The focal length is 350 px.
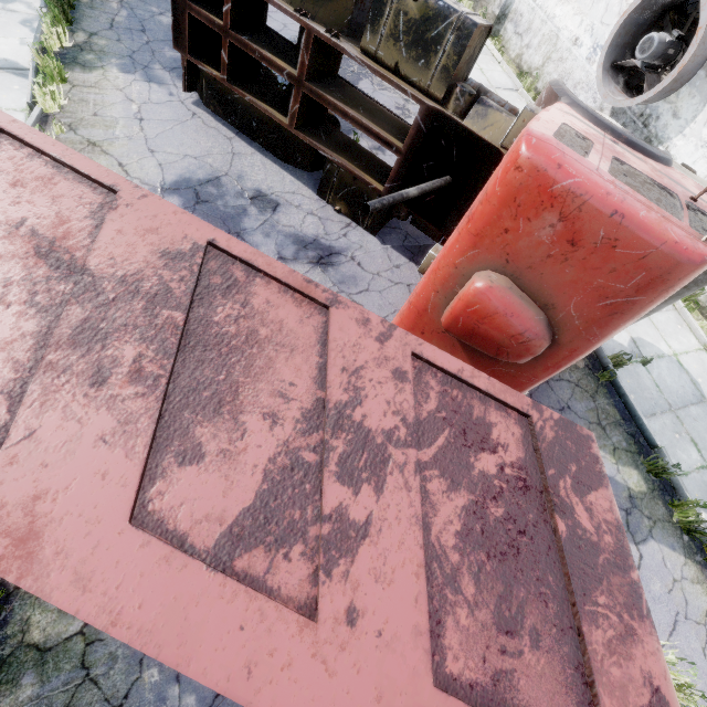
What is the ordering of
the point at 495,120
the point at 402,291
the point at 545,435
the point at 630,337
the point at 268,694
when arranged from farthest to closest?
the point at 630,337 > the point at 402,291 > the point at 495,120 > the point at 545,435 > the point at 268,694

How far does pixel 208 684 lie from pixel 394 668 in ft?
1.86

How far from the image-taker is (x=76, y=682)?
3092mm

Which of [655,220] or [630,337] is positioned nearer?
[655,220]

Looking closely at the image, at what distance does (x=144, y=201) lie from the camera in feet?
5.59

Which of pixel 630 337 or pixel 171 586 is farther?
pixel 630 337

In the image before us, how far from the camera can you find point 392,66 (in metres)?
4.82

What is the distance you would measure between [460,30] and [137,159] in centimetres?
521

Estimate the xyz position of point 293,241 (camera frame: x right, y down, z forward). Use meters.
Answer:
(-1.02, -1.89, 5.96)

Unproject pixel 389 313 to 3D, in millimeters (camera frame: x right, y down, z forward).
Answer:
(588, -661, 5793)

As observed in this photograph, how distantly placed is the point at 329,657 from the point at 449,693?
1.41 ft

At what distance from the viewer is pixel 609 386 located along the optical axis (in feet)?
20.7

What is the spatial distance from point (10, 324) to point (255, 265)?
96 centimetres

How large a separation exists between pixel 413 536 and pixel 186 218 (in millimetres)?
1748

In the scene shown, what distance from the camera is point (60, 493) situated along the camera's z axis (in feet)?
3.67

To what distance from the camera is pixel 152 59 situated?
7.20 m

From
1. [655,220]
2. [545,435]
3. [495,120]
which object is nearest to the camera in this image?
[545,435]

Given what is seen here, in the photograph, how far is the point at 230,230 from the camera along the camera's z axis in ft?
18.8

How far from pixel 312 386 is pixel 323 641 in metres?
0.88

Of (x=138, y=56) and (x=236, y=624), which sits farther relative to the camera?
(x=138, y=56)

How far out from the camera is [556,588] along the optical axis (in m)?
1.41

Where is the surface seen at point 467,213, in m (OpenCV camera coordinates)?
(1.13, -1.38, 3.48)

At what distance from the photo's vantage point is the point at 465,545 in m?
1.40
